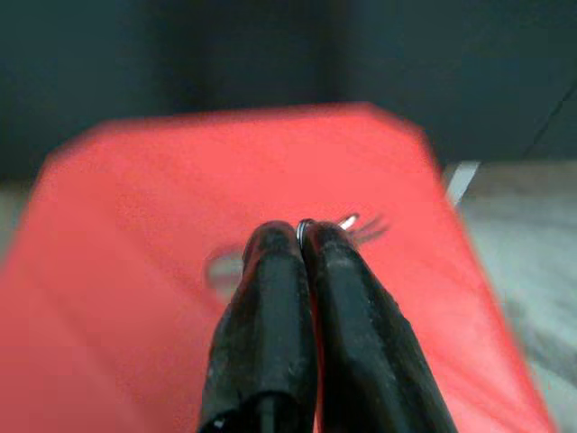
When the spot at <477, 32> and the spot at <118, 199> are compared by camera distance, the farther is the spot at <477, 32>.
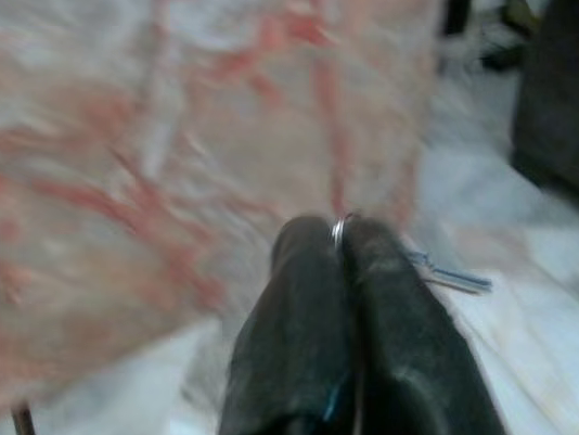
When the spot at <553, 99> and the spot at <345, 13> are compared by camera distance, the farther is the spot at <553, 99>.
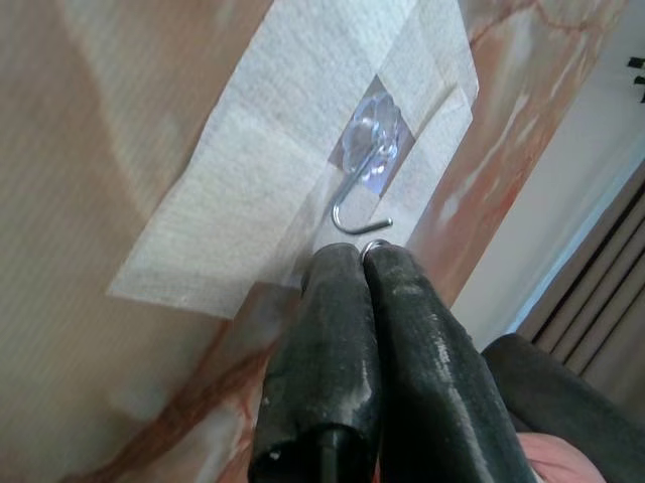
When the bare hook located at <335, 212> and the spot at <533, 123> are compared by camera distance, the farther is the spot at <533, 123>.
